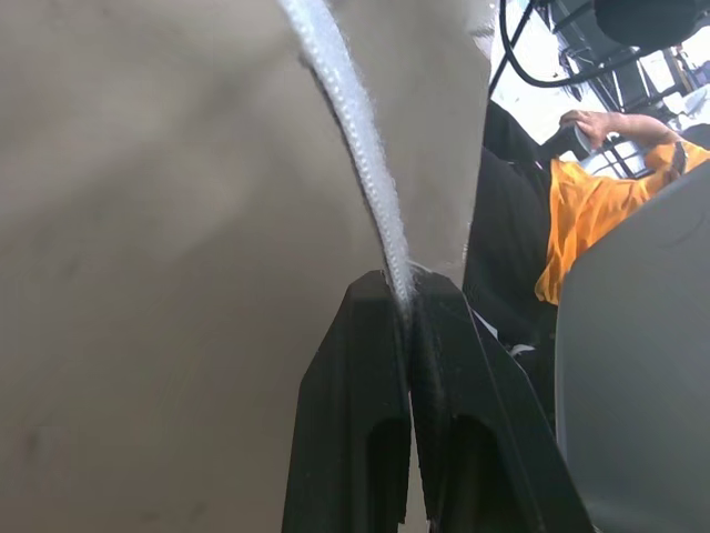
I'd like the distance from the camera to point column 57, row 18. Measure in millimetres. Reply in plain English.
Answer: Close to 118 mm.
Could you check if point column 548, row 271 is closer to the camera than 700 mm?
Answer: no
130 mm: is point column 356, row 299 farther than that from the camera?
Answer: no
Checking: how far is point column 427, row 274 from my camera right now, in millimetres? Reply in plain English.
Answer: It's 81 mm away.
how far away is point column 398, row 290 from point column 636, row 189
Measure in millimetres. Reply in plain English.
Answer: ~1138 mm
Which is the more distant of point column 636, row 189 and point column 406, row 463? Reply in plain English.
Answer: Point column 636, row 189 is the more distant one.
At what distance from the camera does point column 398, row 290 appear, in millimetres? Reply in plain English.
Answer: 80 mm.
